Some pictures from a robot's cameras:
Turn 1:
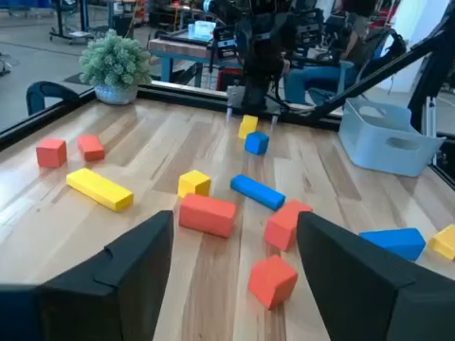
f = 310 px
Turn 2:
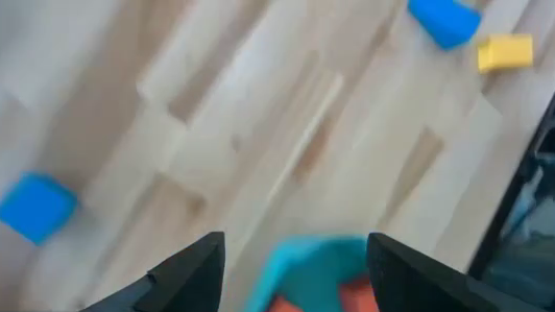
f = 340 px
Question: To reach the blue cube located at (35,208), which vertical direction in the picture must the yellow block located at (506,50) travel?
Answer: down

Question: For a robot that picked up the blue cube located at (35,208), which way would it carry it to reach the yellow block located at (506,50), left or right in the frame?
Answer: right

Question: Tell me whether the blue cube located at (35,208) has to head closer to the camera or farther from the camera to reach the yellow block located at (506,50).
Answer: farther

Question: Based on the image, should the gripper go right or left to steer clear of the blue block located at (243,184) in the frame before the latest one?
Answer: left

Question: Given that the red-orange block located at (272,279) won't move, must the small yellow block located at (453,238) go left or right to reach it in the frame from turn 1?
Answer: left

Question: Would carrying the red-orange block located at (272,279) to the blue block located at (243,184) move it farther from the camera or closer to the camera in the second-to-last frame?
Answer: farther

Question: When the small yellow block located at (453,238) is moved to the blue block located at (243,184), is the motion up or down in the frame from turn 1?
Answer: up

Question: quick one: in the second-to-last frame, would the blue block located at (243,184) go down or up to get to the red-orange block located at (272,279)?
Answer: down

